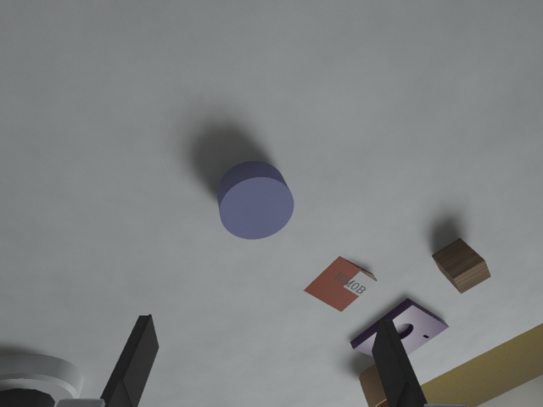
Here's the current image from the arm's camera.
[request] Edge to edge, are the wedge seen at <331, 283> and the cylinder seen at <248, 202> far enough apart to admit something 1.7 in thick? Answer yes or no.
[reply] Yes
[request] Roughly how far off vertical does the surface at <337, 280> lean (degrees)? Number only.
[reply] 80
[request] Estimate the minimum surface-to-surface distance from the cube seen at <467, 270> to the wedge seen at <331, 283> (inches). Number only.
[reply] 2.5
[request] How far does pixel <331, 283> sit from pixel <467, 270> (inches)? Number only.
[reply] 5.0
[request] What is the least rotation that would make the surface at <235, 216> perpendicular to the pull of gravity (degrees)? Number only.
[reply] 0
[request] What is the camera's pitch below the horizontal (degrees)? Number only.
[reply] 54
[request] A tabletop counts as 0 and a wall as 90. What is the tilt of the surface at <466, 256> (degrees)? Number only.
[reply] 90
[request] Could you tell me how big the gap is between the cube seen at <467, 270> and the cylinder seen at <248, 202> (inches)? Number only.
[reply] 7.2
